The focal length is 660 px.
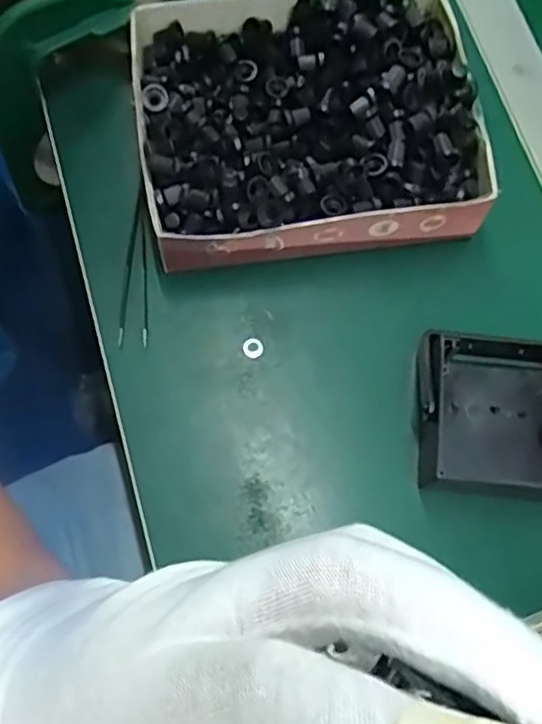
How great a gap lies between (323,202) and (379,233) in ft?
0.13

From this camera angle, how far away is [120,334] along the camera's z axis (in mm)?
389

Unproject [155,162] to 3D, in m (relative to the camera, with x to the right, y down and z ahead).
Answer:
(-0.067, -0.114, 0.386)

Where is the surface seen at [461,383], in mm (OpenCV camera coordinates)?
(112, 13, 388)

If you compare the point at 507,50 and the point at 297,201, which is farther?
the point at 507,50

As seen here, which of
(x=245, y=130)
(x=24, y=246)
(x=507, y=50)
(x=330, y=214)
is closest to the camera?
(x=330, y=214)

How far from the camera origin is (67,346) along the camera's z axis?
1.06m

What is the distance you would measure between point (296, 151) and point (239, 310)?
10.1cm

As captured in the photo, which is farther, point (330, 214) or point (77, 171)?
point (77, 171)

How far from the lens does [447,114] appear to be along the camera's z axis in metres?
0.39

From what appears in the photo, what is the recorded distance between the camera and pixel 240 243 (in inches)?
15.02

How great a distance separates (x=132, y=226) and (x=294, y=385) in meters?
0.14

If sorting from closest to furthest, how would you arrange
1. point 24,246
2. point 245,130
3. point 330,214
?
point 330,214, point 245,130, point 24,246

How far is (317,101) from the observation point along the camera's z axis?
416mm

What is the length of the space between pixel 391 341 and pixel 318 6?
0.21m

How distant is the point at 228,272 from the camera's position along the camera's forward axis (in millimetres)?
410

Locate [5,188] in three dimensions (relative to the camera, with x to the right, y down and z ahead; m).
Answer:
(-0.453, -0.295, 1.135)

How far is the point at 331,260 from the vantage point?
0.41 metres

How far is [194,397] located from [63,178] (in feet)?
0.56

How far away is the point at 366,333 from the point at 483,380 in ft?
0.24

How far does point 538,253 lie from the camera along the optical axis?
42.2 centimetres

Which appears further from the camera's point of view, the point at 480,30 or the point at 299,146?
the point at 480,30

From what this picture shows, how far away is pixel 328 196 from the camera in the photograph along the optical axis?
38.2 cm
